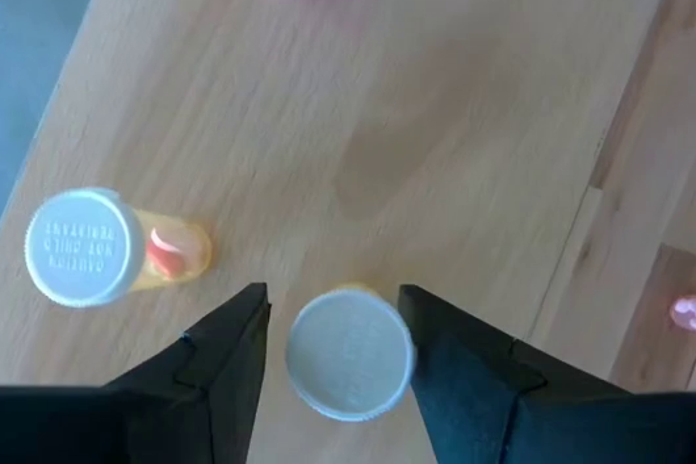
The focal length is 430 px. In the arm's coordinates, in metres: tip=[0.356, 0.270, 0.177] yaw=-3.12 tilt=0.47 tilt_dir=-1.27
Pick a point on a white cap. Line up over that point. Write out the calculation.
White cap: at (84, 238)
Going straight down, the gripper lands at: (341, 305)
Error right in the picture ≈ -0.057 m
Error up in the picture ≈ 0.016 m
Picture right, in the arm's axes = (cos(yaw), sin(yaw)) = (cos(-3.12), sin(-3.12)) = (-1.000, -0.022)
Picture up, in the arm's axes = (-sin(yaw), cos(yaw)) = (0.022, -1.000)
Move = error right · picture right + error up · picture up = -0.057 · (-1.000, -0.022) + 0.016 · (0.022, -1.000) = (0.057, -0.015) m
Target = tip + move = (0.356, 0.270) + (0.057, -0.015) = (0.413, 0.255) m
Length of the move = √(0.057² + (-0.015)²) = 0.059 m
Lined up to begin with (within 0.02 m)? 0.059 ≥ 0.02, so no
